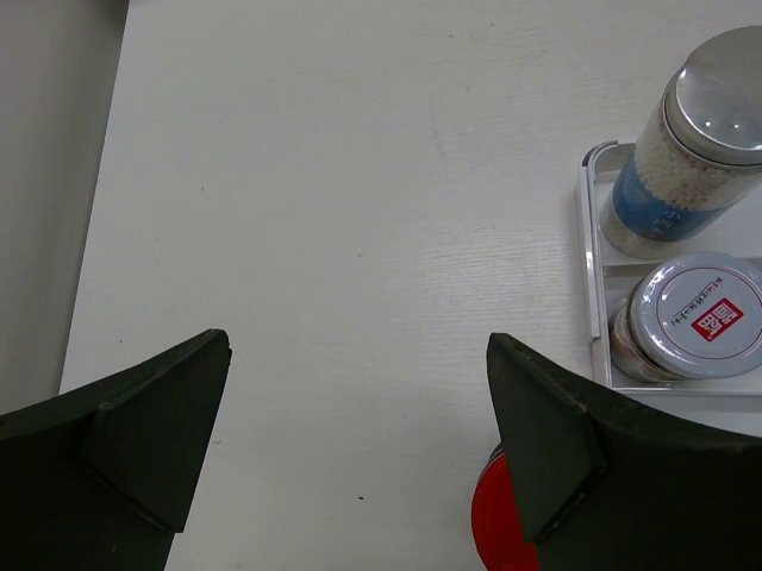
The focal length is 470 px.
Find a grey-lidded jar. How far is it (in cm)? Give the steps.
Pixel: (688, 321)
Opposite edges: (685, 255), (685, 378)
Size in the image = 378 − 255 = 123 px
True size ≈ 6.0 cm
Depth = focal length × true size ÷ size in the image = 470 × 6.0 ÷ 123 = 22.9 cm
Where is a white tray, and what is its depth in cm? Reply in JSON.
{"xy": [612, 273], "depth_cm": 32.4}
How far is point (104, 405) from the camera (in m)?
0.086
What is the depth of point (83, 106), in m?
0.557
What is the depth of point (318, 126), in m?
0.435
